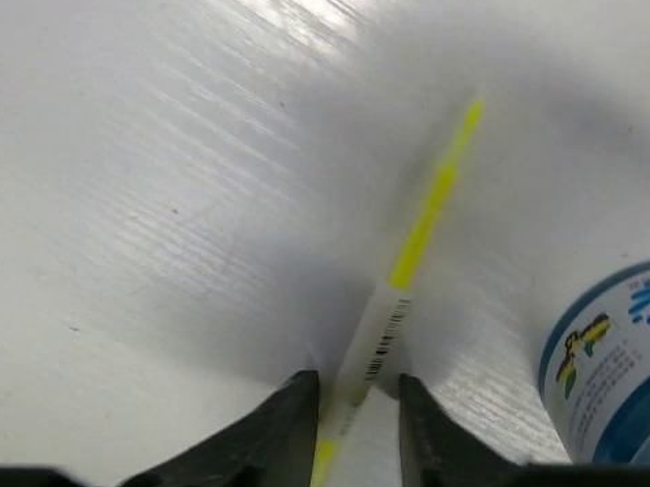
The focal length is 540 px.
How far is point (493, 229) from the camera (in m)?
0.134
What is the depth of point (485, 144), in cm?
12.5
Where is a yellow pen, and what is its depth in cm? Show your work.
Position in the image: (386, 307)
Endpoints: (375, 289), (410, 305)
Size in pixels = sqrt((410 - 375)^2 + (305 - 289)^2) = 38 px
Real size: about 1.0 cm
Depth = focal length * real size / size in pixels = 540 * 1.0 / 38 = 14.2 cm
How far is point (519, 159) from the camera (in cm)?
12.7
